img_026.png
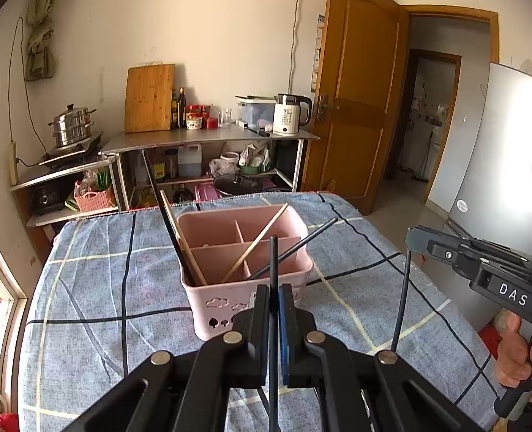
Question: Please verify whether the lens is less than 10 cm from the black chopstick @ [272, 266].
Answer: No

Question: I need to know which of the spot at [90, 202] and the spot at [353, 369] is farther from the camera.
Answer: spot at [90, 202]

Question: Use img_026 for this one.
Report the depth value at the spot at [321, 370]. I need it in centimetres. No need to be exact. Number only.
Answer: 6

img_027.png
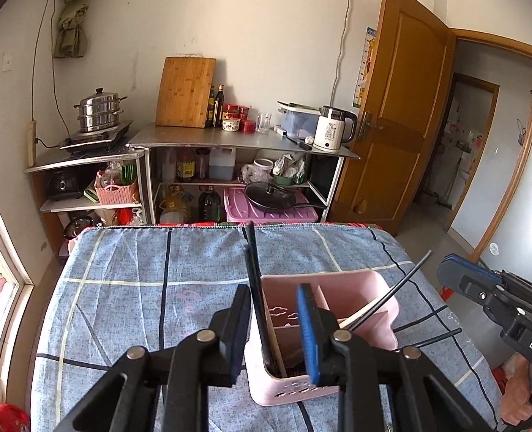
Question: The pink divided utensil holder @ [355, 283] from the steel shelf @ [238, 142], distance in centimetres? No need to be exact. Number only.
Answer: 97

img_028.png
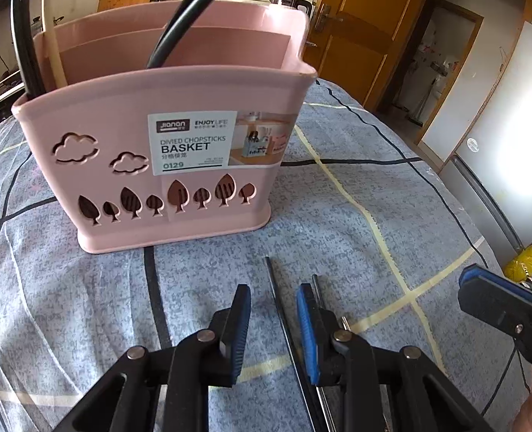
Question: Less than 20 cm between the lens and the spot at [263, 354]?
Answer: Yes

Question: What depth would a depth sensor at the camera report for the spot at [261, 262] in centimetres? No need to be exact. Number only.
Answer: 15

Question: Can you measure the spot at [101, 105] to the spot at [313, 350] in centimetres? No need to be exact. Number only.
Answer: 12

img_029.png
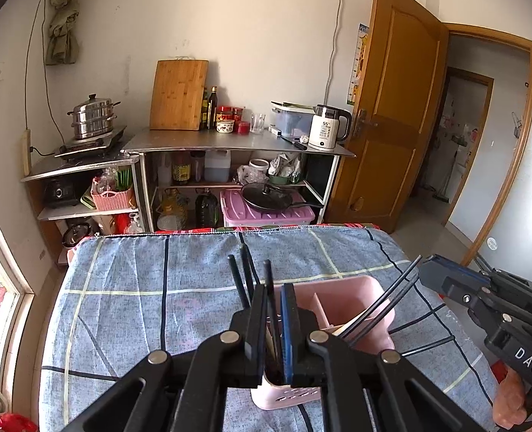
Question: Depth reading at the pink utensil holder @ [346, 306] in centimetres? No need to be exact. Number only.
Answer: 25

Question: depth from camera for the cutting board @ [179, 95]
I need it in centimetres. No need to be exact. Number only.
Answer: 116

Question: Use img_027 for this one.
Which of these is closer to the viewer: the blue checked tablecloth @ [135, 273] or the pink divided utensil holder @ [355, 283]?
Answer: pink divided utensil holder

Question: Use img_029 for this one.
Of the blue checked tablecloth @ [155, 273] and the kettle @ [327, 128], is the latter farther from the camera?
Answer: Yes

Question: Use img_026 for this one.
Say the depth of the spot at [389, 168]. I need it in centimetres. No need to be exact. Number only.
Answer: 299

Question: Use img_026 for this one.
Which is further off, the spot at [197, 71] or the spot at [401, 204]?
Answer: spot at [401, 204]

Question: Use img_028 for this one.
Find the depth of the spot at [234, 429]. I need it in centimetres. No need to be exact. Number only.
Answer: 8

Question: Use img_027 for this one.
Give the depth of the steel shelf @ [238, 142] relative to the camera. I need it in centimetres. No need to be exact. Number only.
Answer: 108

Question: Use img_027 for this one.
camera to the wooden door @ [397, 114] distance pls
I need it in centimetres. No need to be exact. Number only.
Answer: 123

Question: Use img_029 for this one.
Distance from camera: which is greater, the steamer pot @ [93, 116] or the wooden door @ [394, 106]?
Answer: wooden door

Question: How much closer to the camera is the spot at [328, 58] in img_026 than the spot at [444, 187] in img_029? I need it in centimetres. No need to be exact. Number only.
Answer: 197

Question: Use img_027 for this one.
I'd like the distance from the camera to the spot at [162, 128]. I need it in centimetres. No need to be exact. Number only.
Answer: 118

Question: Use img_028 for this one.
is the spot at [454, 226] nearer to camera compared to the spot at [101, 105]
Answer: No

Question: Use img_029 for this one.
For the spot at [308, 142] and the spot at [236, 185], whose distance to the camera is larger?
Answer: spot at [236, 185]

